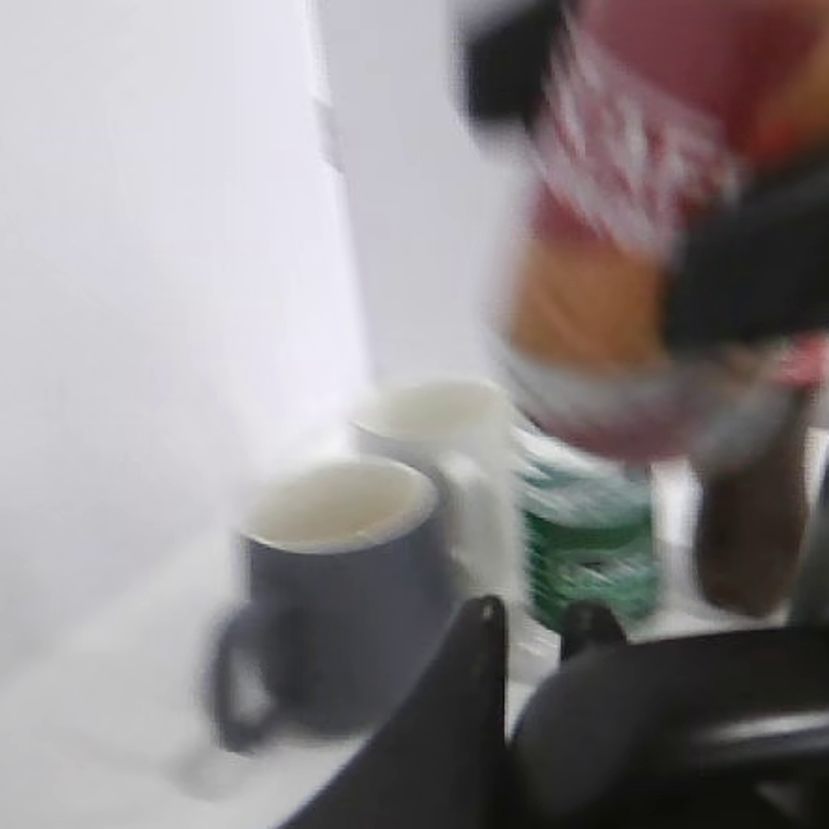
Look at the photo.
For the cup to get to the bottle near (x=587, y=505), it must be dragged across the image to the right.
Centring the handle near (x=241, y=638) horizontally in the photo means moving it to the right.
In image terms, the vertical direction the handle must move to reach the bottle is up.
